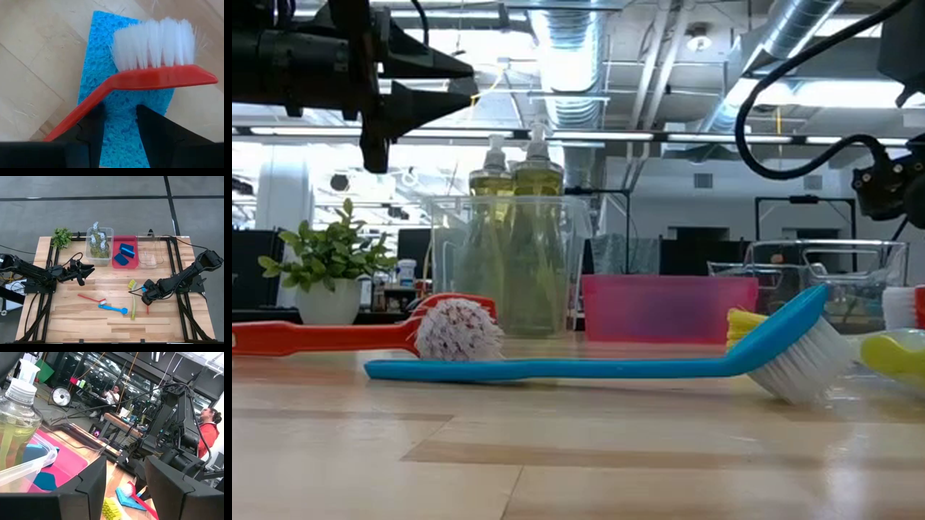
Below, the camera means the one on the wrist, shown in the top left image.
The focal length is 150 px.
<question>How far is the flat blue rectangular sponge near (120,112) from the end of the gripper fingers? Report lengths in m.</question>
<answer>0.002</answer>
